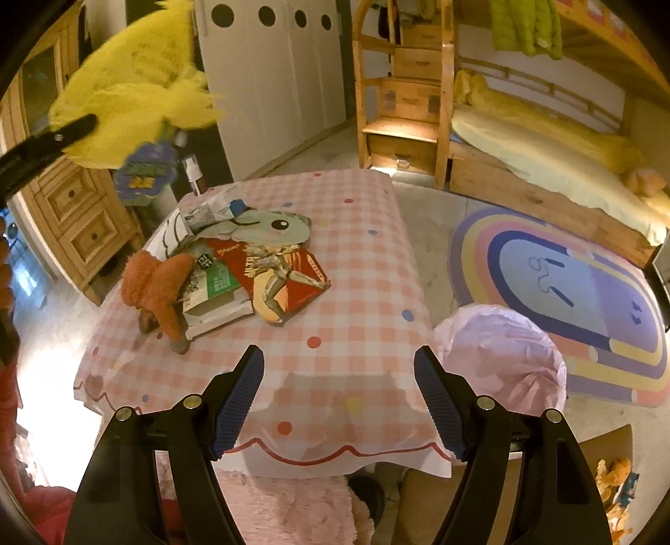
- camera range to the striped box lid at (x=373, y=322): Striped box lid not visible
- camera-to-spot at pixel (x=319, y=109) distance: 70.1 inches
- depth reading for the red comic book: 10.0 inches
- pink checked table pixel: (x=368, y=268)
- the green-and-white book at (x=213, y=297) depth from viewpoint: 9.6 inches
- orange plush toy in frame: Y
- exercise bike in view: N
